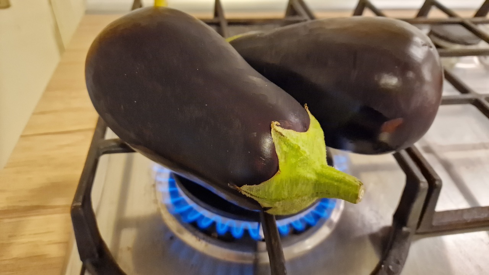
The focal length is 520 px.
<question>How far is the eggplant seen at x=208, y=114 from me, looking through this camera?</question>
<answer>Depth: 277 mm.</answer>
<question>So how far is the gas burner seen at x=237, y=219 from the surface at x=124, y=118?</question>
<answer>Straight line: 98 mm.</answer>
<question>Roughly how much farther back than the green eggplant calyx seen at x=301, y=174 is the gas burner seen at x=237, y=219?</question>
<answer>Depth difference is 60 mm.</answer>
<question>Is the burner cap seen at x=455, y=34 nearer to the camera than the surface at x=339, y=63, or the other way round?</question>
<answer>The closer one is the surface at x=339, y=63.</answer>
